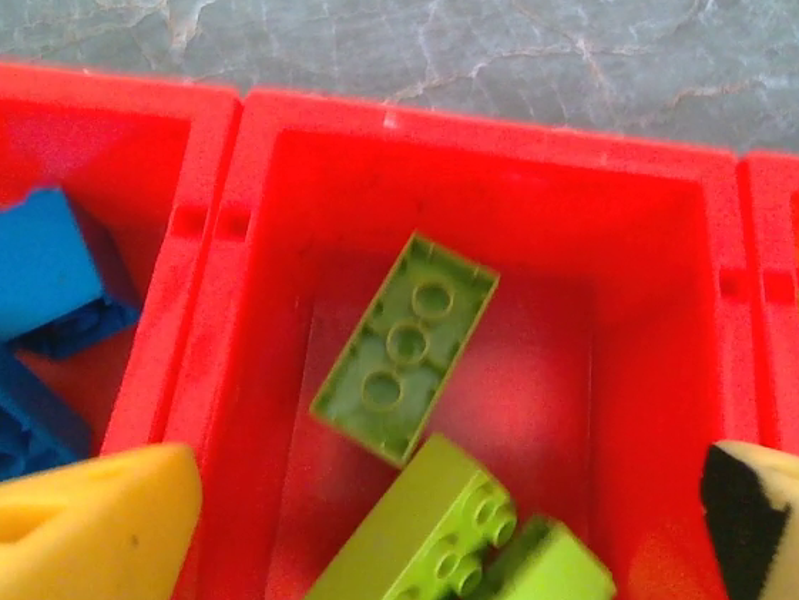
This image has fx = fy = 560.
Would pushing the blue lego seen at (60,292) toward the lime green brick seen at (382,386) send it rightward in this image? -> Yes
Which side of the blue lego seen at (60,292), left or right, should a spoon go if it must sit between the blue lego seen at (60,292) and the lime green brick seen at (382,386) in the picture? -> Right
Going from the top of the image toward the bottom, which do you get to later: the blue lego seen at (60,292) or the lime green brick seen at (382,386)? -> The lime green brick
